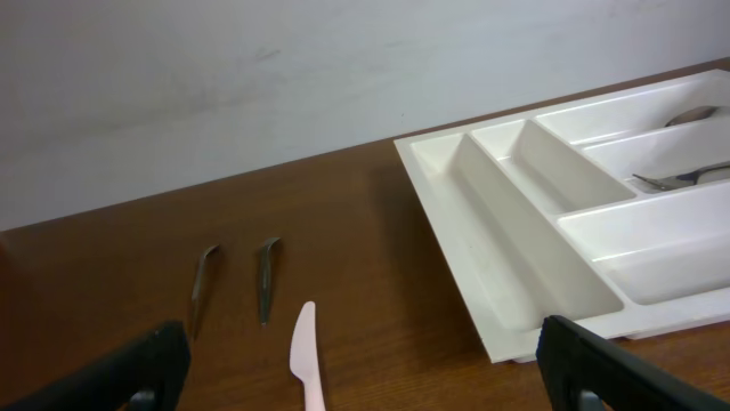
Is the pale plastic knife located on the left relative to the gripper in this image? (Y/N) Y.
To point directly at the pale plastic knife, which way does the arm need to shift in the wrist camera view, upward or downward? Down.
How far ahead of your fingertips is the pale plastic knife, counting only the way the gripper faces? 140 millimeters.
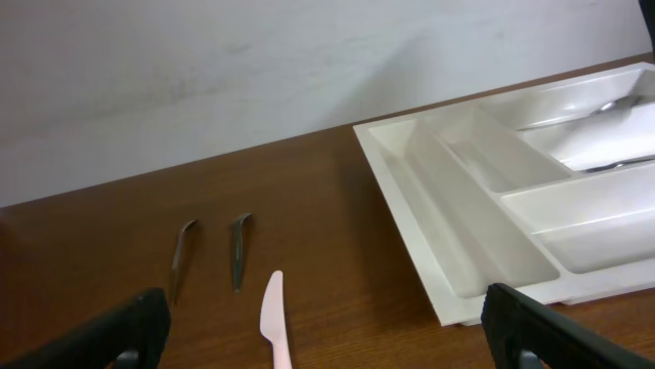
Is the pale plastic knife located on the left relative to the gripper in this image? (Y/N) Y.
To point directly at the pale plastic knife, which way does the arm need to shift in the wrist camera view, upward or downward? Down.
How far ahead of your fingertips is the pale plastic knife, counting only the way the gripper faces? 139 millimeters.
